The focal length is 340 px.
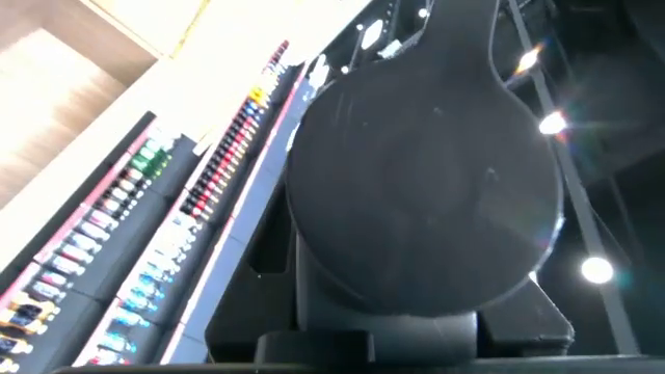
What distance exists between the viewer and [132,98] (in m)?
0.643

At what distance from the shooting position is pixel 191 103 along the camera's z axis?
0.861 m

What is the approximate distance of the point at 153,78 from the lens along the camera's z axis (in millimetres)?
693

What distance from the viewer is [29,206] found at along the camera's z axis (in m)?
0.470

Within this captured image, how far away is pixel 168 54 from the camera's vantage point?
76.4 cm

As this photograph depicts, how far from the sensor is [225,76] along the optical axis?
3.245ft

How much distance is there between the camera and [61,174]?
52.3cm

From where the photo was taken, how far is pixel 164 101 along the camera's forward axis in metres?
0.867
